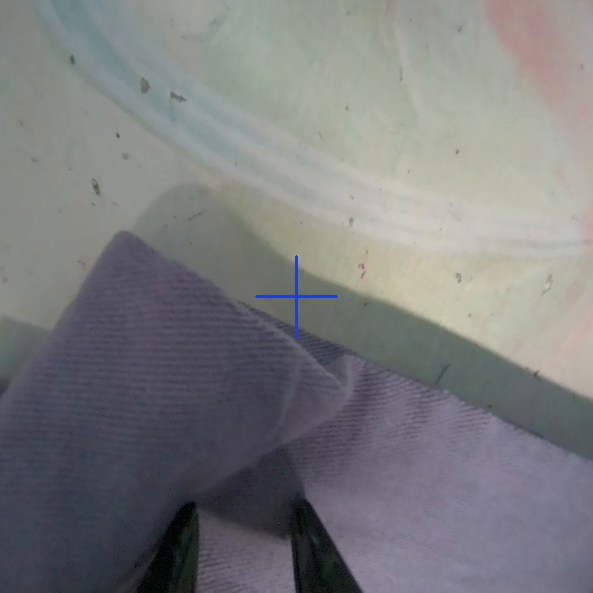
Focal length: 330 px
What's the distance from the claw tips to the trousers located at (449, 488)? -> 0.073 m
